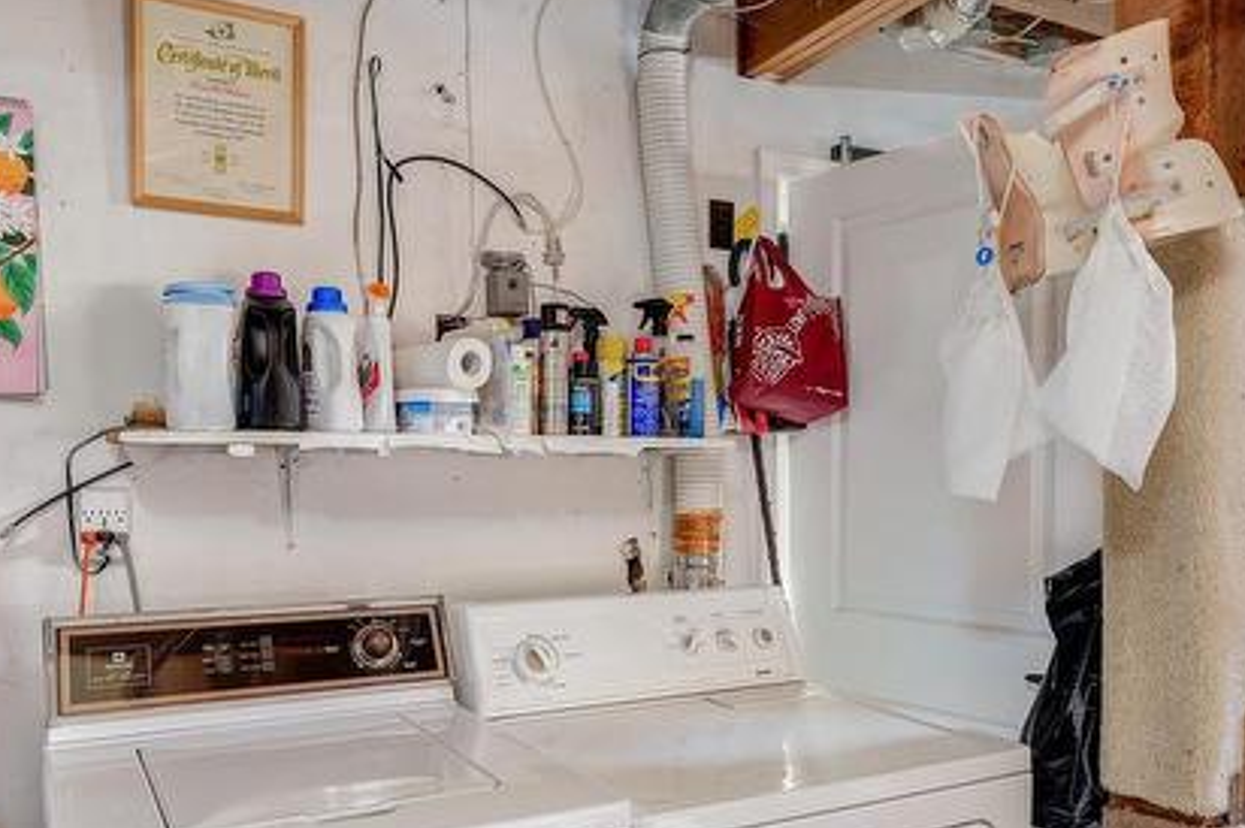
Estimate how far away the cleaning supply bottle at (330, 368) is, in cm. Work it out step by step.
Edge pixels: (326, 284), (334, 432)
Real size ≈ 27.7 cm
Size in the image = √((334 - 326)² + (432 - 284)²) = 148 px
Focal length ≈ 950 px
Depth = focal length · real size / size in the image = 950 · 27.7 / 148 = 177.8 cm
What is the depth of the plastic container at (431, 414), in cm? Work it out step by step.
Edge pixels: (395, 410), (476, 412)
Real size ≈ 15.7 cm
Size in the image = √((476 - 395)² + (412 - 410)²) = 81 px
Depth = focal length · real size / size in the image = 950 · 15.7 / 81 = 184.1 cm
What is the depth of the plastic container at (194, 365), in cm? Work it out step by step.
Edge pixels: (199, 280), (199, 431)
Real size ≈ 26.8 cm
Size in the image = 431 - 280 = 151 px
Depth = focal length · real size / size in the image = 950 · 26.8 / 151 = 168.6 cm
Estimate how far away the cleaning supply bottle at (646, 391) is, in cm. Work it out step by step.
Edge pixels: (643, 333), (645, 436)
Real size ≈ 23.3 cm
Size in the image = √((645 - 643)² + (436 - 333)²) = 103 px
Depth = focal length · real size / size in the image = 950 · 23.3 / 103 = 214.9 cm
